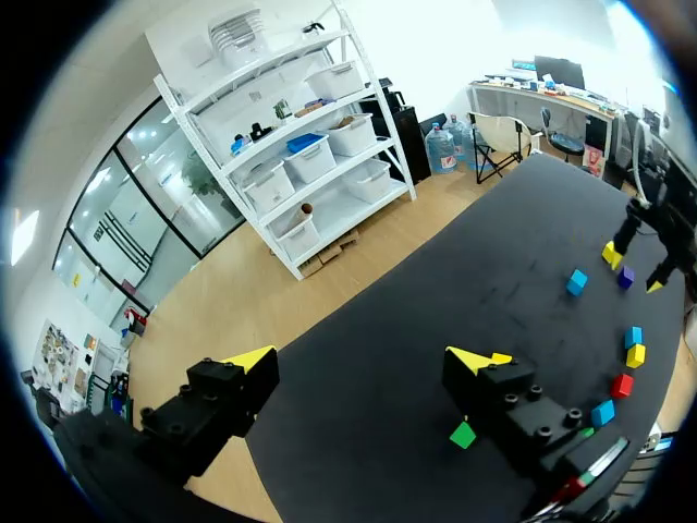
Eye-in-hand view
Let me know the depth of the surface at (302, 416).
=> approx. 32.9 cm
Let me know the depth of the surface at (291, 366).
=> approx. 40.4 cm
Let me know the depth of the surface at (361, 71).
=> approx. 121.2 cm
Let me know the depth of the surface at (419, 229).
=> approx. 155.4 cm
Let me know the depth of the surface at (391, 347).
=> approx. 36.7 cm
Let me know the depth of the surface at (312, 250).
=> approx. 159.2 cm
